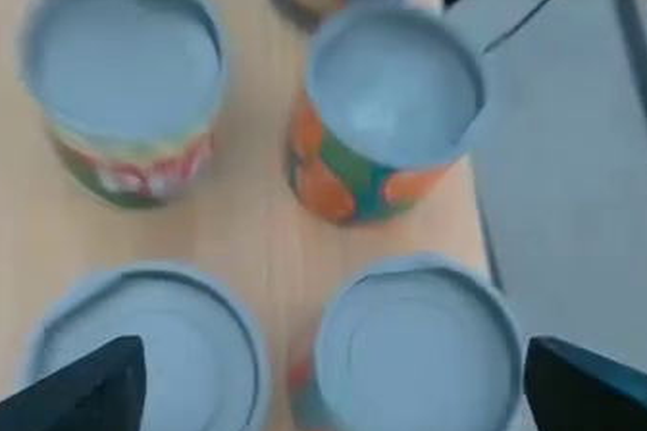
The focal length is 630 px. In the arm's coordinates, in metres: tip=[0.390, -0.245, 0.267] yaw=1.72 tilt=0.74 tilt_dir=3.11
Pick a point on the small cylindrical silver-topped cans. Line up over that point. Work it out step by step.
Small cylindrical silver-topped cans: pixel (122, 66)
Spot straight below the gripper: (259, 426)
Error right in the picture ≈ -0.052 m
Error up in the picture ≈ 0.101 m
Picture right, in the arm's axes = (cos(yaw), sin(yaw)) = (cos(1.72), sin(1.72)) = (-0.149, 0.989)
Picture up, in the arm's axes = (-sin(yaw), cos(yaw)) = (-0.989, -0.149)
Move = error right × picture right + error up × picture up = -0.052 × (-0.149, 0.989) + 0.101 × (-0.989, -0.149) = (-0.092, -0.066) m
Goal = tip + move = (0.390, -0.245) + (-0.092, -0.066) = (0.298, -0.311) m
Length of the move = √((-0.092)² + (-0.066)²) = 0.113 m
Already lined up (within 0.02 m)? 0.113 ≥ 0.02, so no
